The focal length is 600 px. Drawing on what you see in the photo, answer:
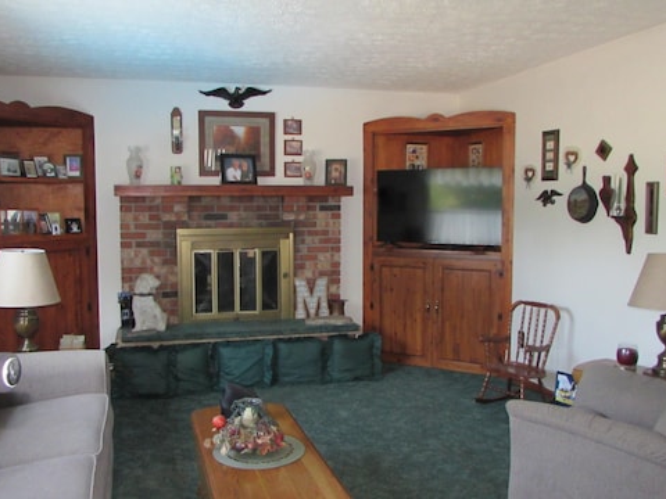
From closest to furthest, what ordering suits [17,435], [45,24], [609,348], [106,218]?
1. [17,435]
2. [45,24]
3. [609,348]
4. [106,218]

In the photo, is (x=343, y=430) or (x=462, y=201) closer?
(x=343, y=430)

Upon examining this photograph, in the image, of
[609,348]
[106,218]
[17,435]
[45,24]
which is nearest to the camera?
[17,435]

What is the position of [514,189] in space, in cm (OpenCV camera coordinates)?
(146, -49, 495)

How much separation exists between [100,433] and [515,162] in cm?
374

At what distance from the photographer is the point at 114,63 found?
13.9 feet

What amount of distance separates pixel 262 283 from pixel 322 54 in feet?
6.61

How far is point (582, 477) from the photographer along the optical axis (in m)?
2.31

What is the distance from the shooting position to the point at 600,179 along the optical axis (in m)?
4.13

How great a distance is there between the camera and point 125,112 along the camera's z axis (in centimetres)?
488

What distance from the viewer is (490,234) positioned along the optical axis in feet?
16.6

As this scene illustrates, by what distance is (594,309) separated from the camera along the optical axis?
4.20m

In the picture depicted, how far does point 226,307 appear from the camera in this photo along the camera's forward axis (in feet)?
16.8

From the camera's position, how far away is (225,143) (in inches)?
201

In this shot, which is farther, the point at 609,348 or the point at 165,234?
the point at 165,234

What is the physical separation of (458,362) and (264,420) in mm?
3110

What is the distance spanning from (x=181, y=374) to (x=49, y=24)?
250 centimetres

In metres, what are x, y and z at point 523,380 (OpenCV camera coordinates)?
(1.28, 0.88, 4.14)

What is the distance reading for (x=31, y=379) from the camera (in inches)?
112

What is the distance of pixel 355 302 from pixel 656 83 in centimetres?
291

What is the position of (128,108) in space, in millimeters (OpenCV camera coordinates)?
(-1679, -1155, 4880)

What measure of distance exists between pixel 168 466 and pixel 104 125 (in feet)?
9.46

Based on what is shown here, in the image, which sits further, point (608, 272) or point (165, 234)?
point (165, 234)
